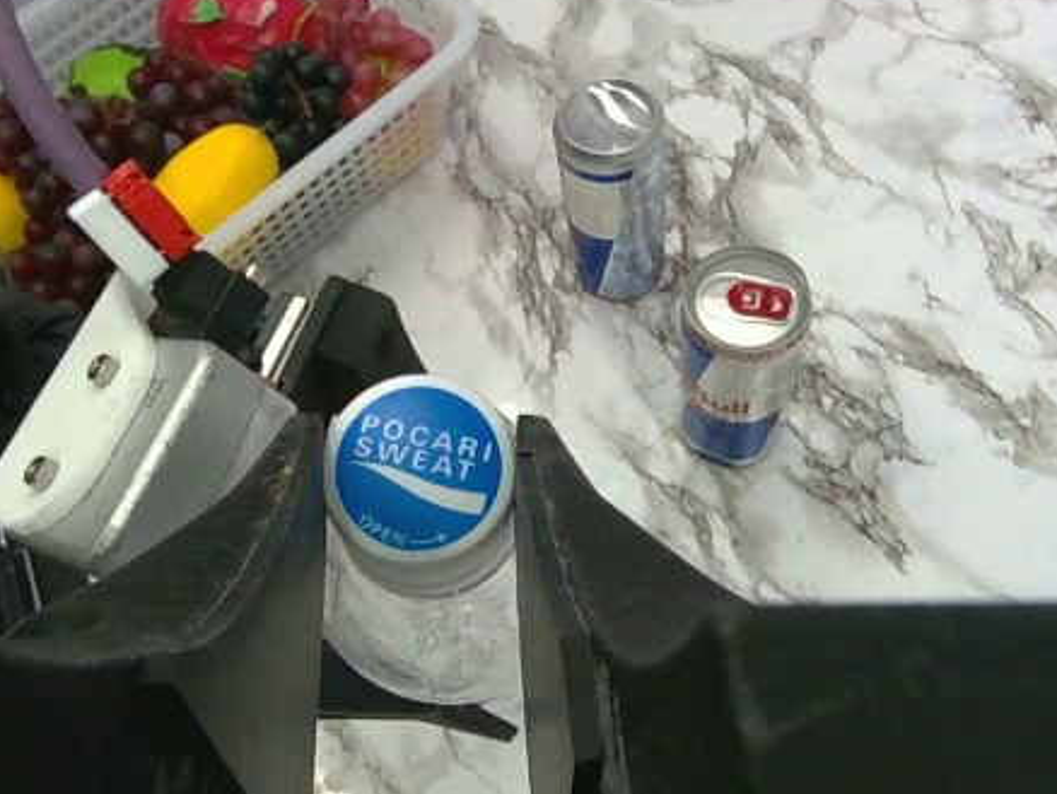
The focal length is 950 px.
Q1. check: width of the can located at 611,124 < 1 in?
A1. no

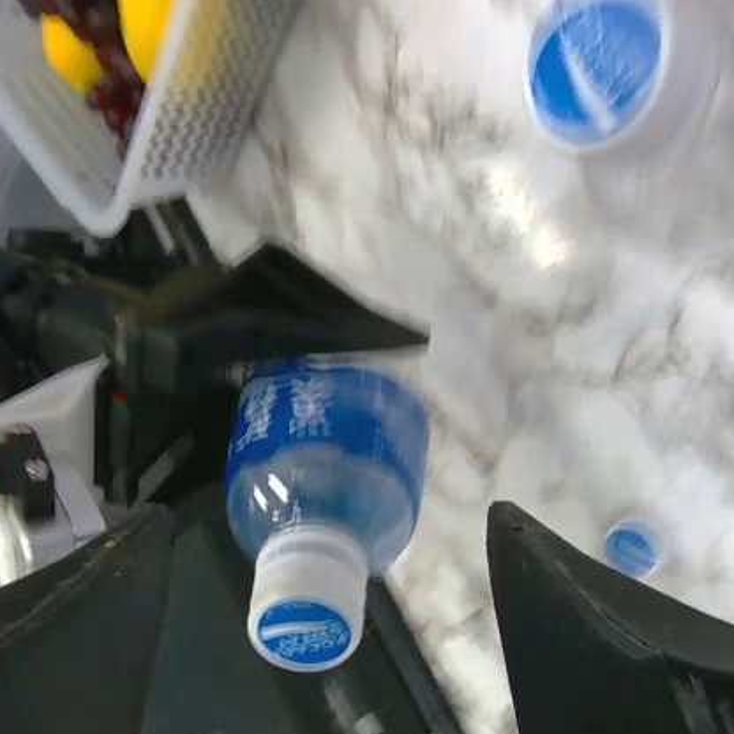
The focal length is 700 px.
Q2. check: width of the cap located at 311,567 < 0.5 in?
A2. no

